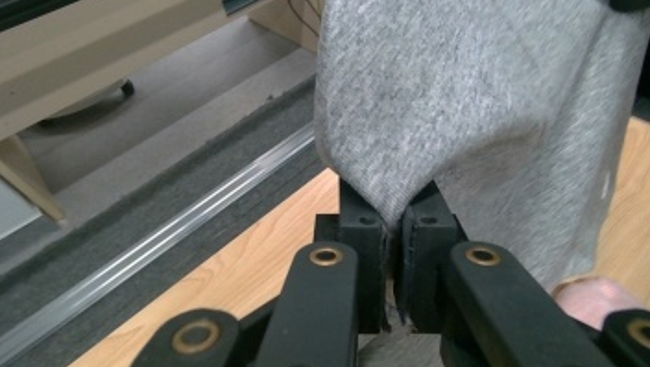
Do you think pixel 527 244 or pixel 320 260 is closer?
pixel 320 260

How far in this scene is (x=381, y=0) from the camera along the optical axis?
88mm

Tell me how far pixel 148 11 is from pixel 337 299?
4.271 feet

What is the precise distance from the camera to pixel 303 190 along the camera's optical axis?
1.596ft

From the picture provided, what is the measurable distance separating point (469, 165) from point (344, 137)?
0.06 metres

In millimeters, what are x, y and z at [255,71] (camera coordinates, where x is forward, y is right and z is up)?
(1661, -286, 469)

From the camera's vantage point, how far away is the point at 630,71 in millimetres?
180

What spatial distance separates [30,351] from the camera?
1.06 m

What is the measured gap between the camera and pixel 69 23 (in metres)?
1.04

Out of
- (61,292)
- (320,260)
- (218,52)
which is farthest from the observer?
(218,52)

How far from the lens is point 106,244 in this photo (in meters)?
1.21

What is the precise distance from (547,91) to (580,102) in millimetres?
41

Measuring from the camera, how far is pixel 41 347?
3.482 feet

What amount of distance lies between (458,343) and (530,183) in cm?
12.0

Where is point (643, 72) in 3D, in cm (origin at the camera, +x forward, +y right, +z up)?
(115.7, 96.6, 33.6)

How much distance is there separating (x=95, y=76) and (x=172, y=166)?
363mm

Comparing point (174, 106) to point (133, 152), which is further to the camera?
point (174, 106)

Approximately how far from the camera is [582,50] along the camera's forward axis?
16.1cm

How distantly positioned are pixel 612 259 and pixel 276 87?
53.69 inches

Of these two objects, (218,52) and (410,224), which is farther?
(218,52)

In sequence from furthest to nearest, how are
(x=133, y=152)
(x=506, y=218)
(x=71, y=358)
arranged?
(x=133, y=152) > (x=71, y=358) > (x=506, y=218)

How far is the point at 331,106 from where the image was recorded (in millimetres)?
90

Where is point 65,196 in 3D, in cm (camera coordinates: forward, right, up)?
(135.5, -85.7, -4.2)
